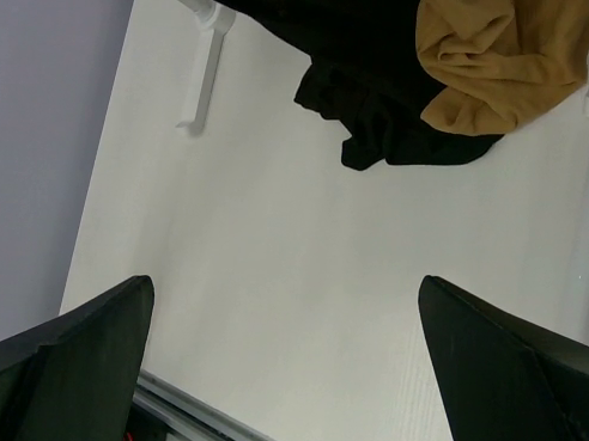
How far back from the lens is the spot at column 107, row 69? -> 90.4 cm
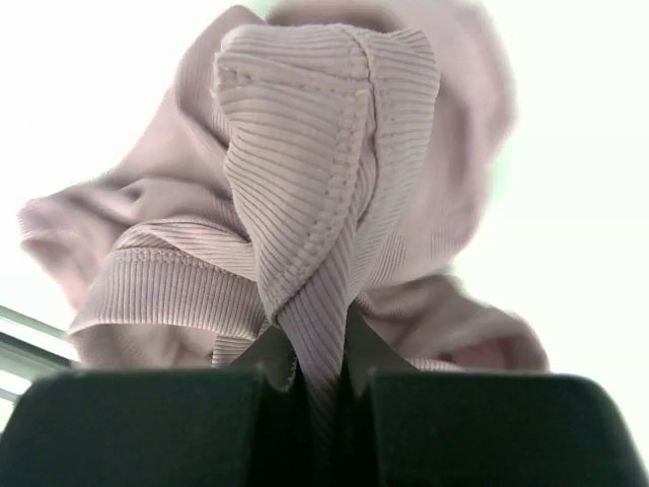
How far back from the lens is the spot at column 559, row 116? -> 20.6 cm
